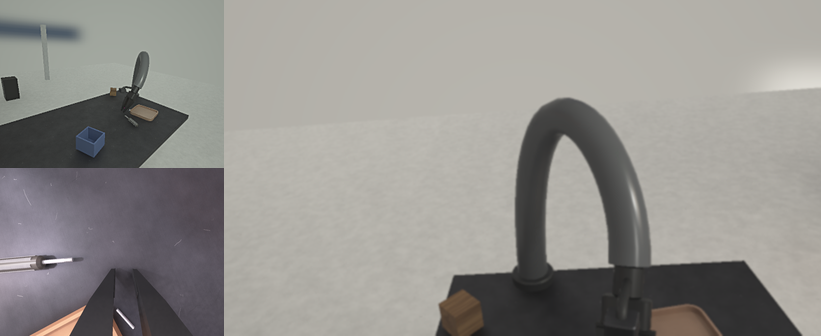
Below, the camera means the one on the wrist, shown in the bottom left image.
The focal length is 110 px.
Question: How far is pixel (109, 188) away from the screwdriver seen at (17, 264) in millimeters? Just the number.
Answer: 154

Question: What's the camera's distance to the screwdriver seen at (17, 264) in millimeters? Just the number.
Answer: 136

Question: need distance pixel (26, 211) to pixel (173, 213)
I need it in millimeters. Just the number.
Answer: 205

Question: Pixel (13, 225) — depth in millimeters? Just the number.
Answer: 160

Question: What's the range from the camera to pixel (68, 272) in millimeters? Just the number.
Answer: 150

